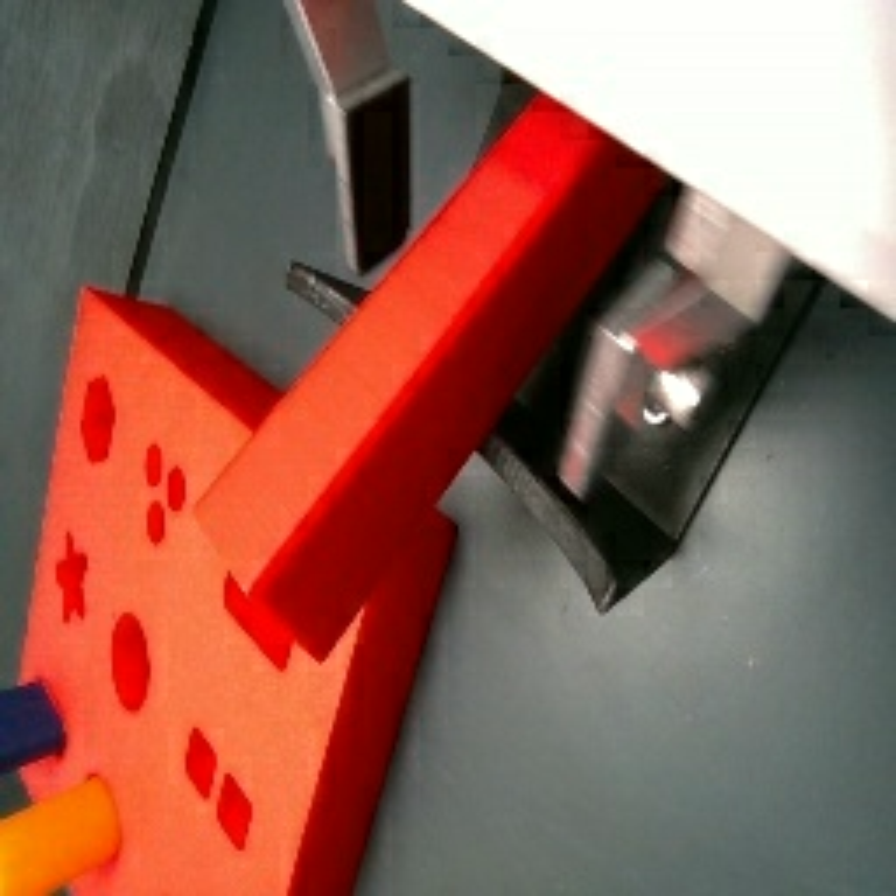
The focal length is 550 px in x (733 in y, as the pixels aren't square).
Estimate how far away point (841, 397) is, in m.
0.153
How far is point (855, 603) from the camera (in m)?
0.151
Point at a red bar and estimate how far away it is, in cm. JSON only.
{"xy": [306, 519], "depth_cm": 10.7}
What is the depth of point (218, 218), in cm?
31.0
